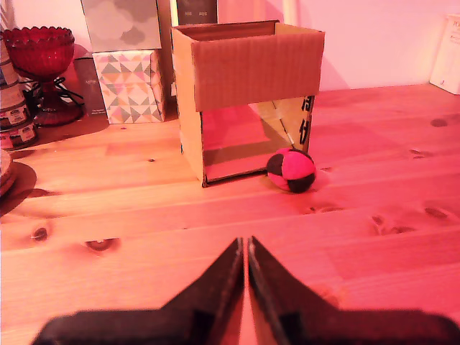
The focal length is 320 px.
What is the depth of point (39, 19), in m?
0.60
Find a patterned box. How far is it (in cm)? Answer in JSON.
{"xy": [131, 86], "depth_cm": 56.4}
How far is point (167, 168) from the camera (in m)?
0.45
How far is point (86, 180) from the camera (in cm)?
43.1
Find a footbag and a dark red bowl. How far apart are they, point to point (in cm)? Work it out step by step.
Footbag: at (290, 169), depth ≈ 38.3 cm
Dark red bowl: at (45, 52), depth ≈ 50.8 cm
Difference across the image ≈ 40.5 cm
Depth difference = 50.8 - 38.3 = 12.5 cm
Total distance = √(difference across the image² + depth difference²) = √(40.5² + 12.5²) = 42.4 cm
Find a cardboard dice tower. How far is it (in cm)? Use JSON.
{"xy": [254, 70], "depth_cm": 35.5}
